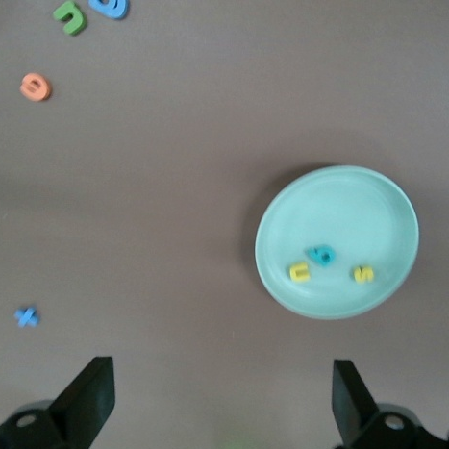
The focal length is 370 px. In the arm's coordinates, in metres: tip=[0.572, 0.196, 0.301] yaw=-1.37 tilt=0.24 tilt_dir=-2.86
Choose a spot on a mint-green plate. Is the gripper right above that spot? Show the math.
Mint-green plate: at (348, 209)
Going straight down, the gripper lands at: (234, 194)
Error right in the picture ≈ 0.139 m
Error up in the picture ≈ -0.020 m
Picture right, in the arm's axes = (cos(yaw), sin(yaw)) = (cos(-1.37), sin(-1.37)) = (0.199, -0.980)
Picture up, in the arm's axes = (-sin(yaw), cos(yaw)) = (0.980, 0.199)
Move = error right * picture right + error up * picture up = 0.139 * (0.199, -0.980) + (-0.020) * (0.980, 0.199) = (0.008, -0.140) m
Goal = tip + move = (0.572, 0.196) + (0.008, -0.140) = (0.580, 0.056) m
Length of the move = sqrt(0.008^2 + (-0.140)^2) = 0.140 m
Lined up (within 0.02 m)? 0.140 >= 0.02, so no
